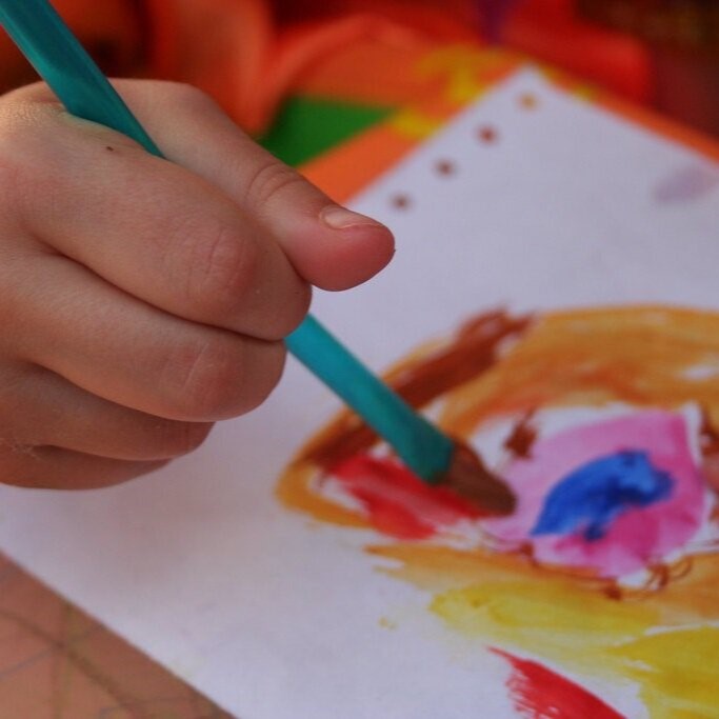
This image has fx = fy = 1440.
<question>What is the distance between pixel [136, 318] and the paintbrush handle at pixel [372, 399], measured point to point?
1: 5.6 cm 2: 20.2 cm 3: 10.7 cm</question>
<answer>1: 5.6 cm</answer>
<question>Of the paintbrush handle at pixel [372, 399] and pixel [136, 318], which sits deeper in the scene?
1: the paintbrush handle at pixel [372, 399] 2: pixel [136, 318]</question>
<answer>1: the paintbrush handle at pixel [372, 399]</answer>
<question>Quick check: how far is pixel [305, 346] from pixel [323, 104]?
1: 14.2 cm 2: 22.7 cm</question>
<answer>1: 14.2 cm</answer>
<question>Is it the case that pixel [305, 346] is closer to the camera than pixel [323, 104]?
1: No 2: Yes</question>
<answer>2: Yes</answer>
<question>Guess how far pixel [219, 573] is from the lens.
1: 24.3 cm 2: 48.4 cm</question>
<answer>1: 24.3 cm</answer>
